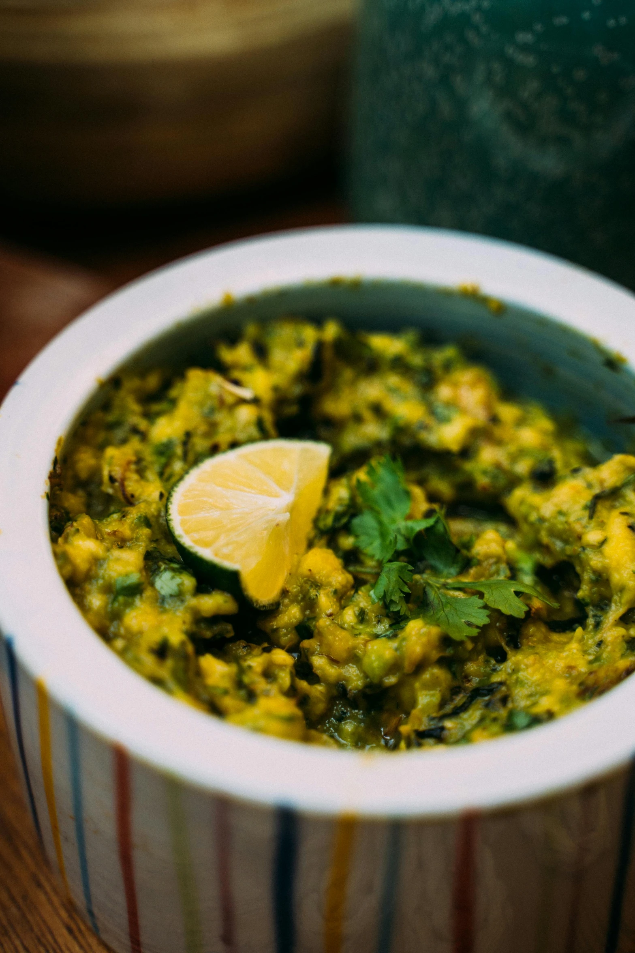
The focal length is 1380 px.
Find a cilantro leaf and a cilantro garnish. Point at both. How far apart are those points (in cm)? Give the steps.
Cilantro leaf: at (502, 594), depth ≈ 29.1 cm
Cilantro garnish: at (428, 556), depth ≈ 30.8 cm
Gap across the image ≈ 1.6 cm
Depth gap = 30.8 − 29.1 = 1.7 cm
Straight-line distance = √(gap across the image² + depth gap²) = √(1.6² + 1.7²) = 2.3 cm
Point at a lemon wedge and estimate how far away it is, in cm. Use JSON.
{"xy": [249, 514], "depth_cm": 29.4}
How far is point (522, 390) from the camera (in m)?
0.368
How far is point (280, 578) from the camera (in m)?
0.295
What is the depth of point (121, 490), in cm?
30.5
